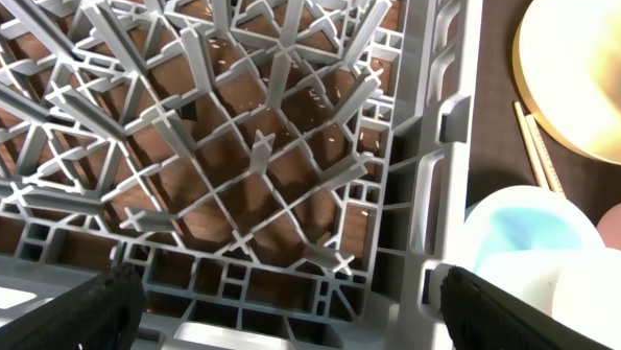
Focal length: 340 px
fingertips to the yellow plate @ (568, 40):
0.374 m.
